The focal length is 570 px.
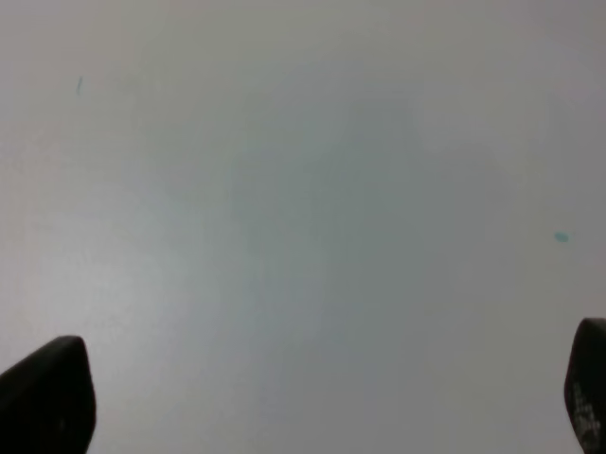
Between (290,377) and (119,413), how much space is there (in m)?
0.251

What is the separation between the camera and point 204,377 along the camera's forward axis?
0.346 metres

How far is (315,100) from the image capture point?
1.471 feet

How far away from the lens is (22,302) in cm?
36.0

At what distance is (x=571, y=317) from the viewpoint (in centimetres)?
38.0

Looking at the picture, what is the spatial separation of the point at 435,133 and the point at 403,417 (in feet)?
0.704

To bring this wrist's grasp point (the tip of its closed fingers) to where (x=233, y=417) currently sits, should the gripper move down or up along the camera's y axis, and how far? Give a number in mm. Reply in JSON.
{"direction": "down", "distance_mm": 79}

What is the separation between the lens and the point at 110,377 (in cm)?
10.1

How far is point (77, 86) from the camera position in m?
0.438

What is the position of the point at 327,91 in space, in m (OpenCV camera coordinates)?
(0.015, -0.110, 0.453)

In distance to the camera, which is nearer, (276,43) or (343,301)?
(343,301)

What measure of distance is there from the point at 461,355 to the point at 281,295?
12.0 cm

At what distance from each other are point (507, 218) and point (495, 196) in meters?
0.019

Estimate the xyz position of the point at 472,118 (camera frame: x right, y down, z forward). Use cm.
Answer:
(12.8, -8.8, 45.2)

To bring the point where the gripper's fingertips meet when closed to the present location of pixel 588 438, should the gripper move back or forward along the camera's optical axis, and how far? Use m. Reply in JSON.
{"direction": "back", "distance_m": 0.034}

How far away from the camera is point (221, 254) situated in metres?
0.384

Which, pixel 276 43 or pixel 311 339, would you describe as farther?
pixel 276 43

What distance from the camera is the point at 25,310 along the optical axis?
0.358 m

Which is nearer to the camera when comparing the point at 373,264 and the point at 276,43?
the point at 373,264

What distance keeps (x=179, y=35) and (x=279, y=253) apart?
0.681ft

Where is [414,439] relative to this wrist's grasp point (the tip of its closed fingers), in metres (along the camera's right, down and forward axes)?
(0.058, 0.091, 0.213)

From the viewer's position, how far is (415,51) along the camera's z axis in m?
0.480

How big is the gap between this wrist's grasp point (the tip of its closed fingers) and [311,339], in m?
0.241

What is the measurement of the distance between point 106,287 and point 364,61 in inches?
10.51

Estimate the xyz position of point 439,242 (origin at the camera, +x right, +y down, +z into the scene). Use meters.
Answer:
(0.091, 0.008, 0.400)
